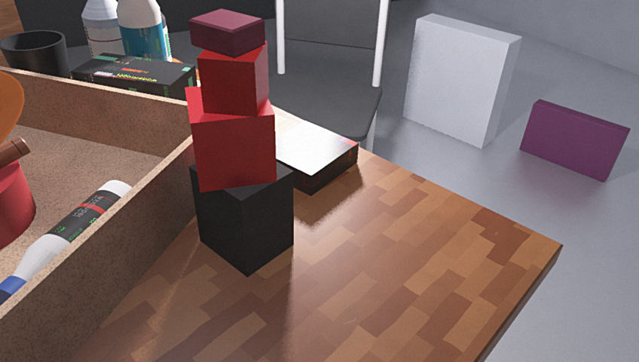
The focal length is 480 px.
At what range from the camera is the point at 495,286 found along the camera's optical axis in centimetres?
40.2

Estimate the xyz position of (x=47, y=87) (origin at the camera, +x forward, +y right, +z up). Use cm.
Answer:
(53.3, -30.2, 10.3)

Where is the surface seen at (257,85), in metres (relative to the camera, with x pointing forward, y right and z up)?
(0.327, -0.042, 0.065)

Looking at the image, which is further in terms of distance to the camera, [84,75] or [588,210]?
[588,210]

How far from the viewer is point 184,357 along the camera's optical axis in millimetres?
339

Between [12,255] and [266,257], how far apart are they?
0.215m

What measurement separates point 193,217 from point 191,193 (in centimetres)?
2.7

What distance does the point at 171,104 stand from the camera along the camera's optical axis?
489 mm

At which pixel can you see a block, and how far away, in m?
(247, 220), 0.370 m

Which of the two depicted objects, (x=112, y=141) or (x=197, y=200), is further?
(x=112, y=141)

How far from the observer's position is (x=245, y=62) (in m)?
0.314

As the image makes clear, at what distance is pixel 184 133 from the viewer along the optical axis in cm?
50.5

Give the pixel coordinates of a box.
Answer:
(315, 155)

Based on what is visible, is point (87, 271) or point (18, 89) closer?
point (87, 271)

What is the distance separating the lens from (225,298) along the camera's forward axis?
15.09 inches

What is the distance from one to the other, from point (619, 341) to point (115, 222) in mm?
1610

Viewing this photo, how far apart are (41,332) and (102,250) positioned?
6.4 cm

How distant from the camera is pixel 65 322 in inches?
12.56

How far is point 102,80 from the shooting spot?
1.780 feet
